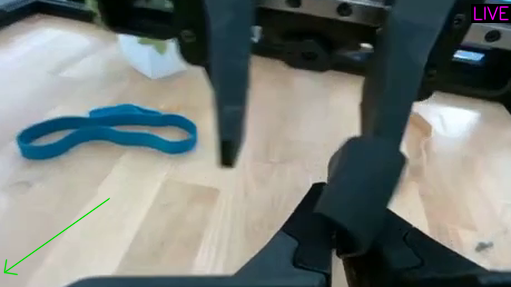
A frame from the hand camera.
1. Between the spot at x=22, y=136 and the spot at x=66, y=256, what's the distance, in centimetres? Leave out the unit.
12.8
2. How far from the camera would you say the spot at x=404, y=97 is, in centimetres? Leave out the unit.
9.1
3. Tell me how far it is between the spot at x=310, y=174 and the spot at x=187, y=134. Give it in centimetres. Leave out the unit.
12.9
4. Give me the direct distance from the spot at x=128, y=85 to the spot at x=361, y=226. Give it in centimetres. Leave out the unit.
40.1
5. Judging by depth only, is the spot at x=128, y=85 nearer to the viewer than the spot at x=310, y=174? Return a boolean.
false
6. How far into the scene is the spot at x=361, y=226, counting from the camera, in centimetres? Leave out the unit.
7.5
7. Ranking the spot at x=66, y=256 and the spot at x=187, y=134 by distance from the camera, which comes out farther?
spot at x=187, y=134
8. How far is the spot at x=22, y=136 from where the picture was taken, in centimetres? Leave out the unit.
32.4
